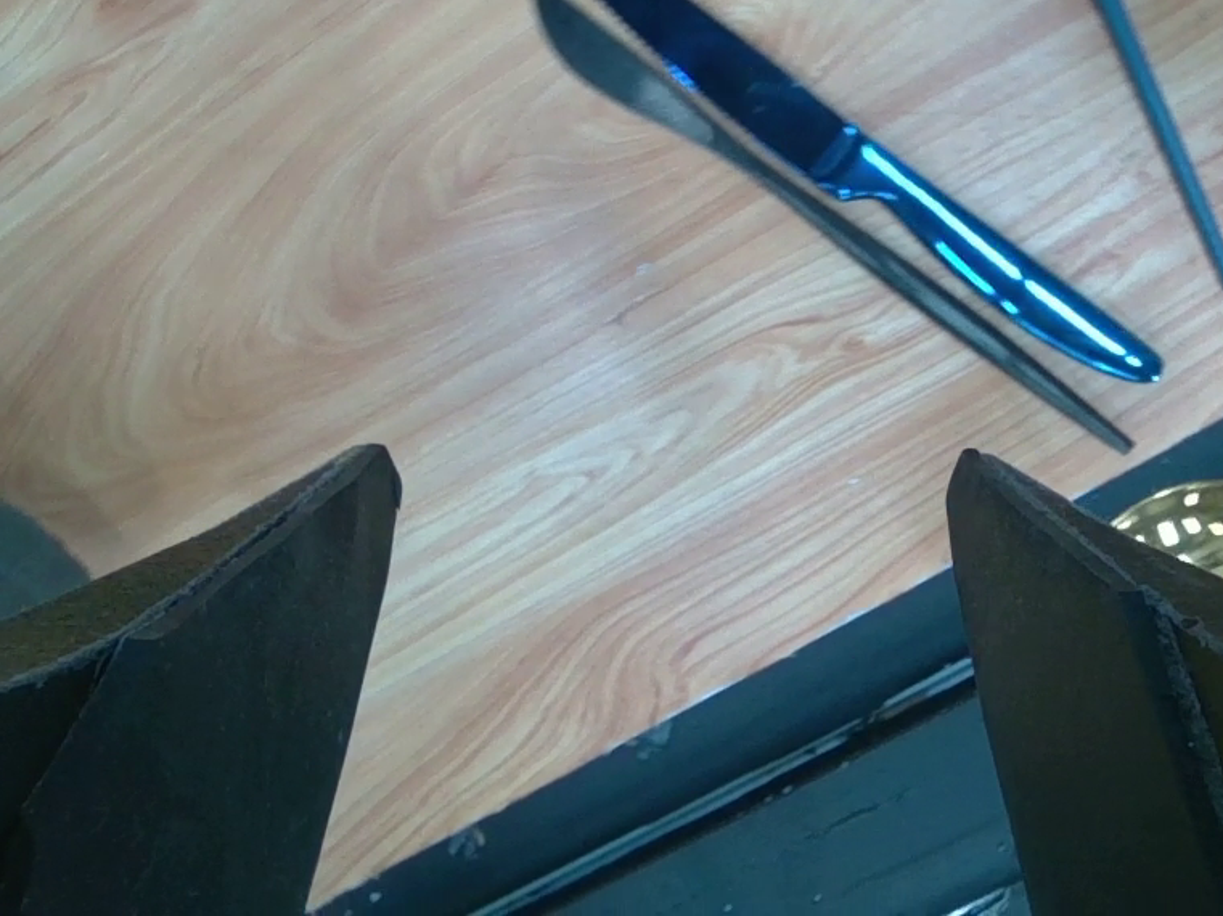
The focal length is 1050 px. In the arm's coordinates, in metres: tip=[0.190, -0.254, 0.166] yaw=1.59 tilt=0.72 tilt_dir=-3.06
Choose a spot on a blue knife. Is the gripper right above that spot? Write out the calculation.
Blue knife: at (841, 158)
Spot straight below the gripper: (708, 330)
Offset right in the image ≈ 0.037 m
Offset up in the image ≈ 0.049 m
Image right, in the arm's axes = (cos(yaw), sin(yaw)) = (cos(1.59), sin(1.59)) = (-0.019, 1.000)
Image up, in the arm's axes = (-sin(yaw), cos(yaw)) = (-1.000, -0.019)
Move = offset right × image right + offset up × image up = 0.037 × (-0.019, 1.000) + 0.049 × (-1.000, -0.019) = (-0.050, 0.036) m
Target = tip + move = (0.190, -0.254) + (-0.050, 0.036) = (0.140, -0.218) m
Distance to move = √((-0.050)² + 0.036²) = 0.062 m
Lined up (within 0.02 m)? 0.062 ≥ 0.02, so no
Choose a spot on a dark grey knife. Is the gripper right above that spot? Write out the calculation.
Dark grey knife: at (629, 60)
Spot straight below the gripper: (708, 330)
Offset right in the image ≈ -0.023 m
Offset up in the image ≈ 0.076 m
Image right, in the arm's axes = (cos(yaw), sin(yaw)) = (cos(1.59), sin(1.59)) = (-0.019, 1.000)
Image up, in the arm's axes = (-sin(yaw), cos(yaw)) = (-1.000, -0.019)
Move = offset right × image right + offset up × image up = -0.023 × (-0.019, 1.000) + 0.076 × (-1.000, -0.019) = (-0.076, -0.024) m
Target = tip + move = (0.190, -0.254) + (-0.076, -0.024) = (0.114, -0.278) m
Distance to move = √((-0.076)² + (-0.024)²) = 0.080 m
Lined up (within 0.02 m)? 0.080 ≥ 0.02, so no
